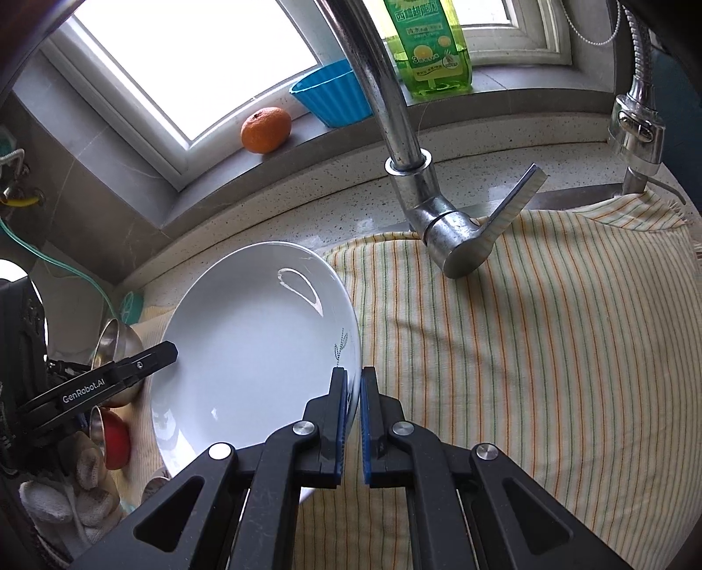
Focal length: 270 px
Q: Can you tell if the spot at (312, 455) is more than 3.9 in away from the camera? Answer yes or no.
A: no
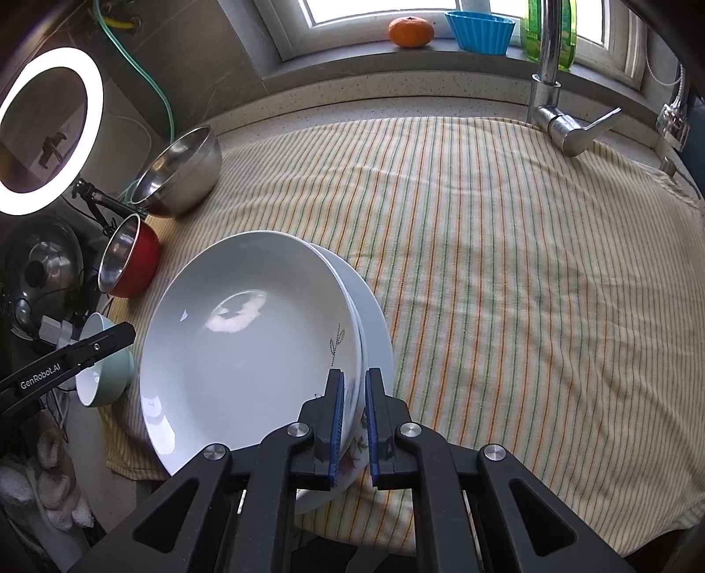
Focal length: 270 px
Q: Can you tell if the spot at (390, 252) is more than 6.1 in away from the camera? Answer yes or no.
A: yes
